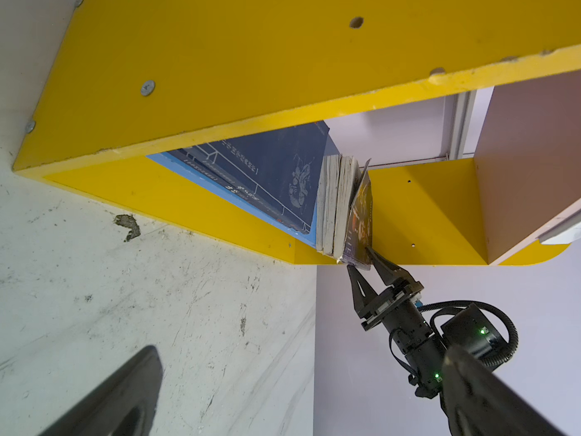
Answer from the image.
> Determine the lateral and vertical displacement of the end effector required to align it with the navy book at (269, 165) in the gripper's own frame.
Pointing the fingers straight at the navy book at (269, 165) calls for a shift of 2.8 centimeters to the left and 0.6 centimeters up.
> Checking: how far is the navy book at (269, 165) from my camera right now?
The navy book at (269, 165) appears at a camera distance of 24.1 centimeters.
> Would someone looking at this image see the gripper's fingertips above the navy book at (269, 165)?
No.
